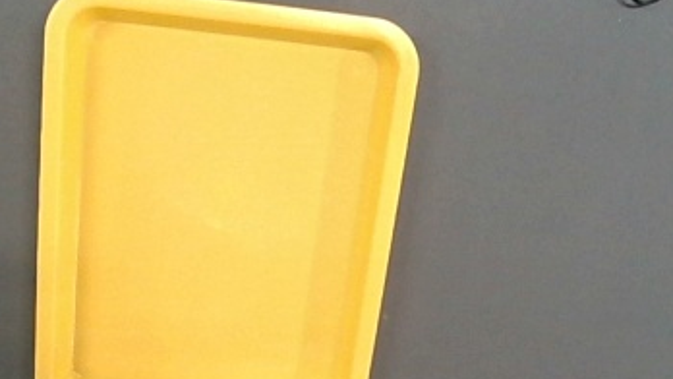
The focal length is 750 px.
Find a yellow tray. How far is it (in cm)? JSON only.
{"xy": [221, 145], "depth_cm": 57.3}
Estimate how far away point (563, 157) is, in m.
0.59
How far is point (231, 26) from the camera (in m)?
0.53
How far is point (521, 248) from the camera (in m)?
0.61
